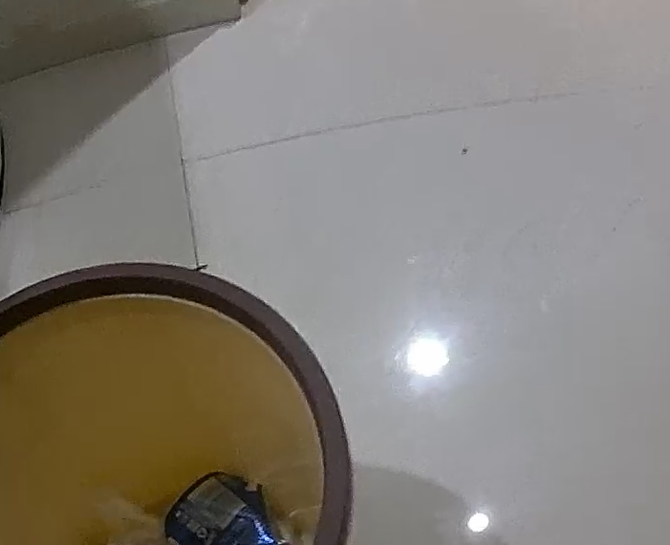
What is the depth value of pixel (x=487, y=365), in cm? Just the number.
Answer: 62.6
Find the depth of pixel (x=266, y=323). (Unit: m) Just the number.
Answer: 0.345
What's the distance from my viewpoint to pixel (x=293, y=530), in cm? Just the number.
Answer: 49.6
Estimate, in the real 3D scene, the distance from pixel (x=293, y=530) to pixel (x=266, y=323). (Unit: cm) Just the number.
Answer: 22.2
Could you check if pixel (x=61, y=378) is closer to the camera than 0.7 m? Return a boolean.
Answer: true
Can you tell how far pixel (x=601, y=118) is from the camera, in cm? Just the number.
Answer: 83.3
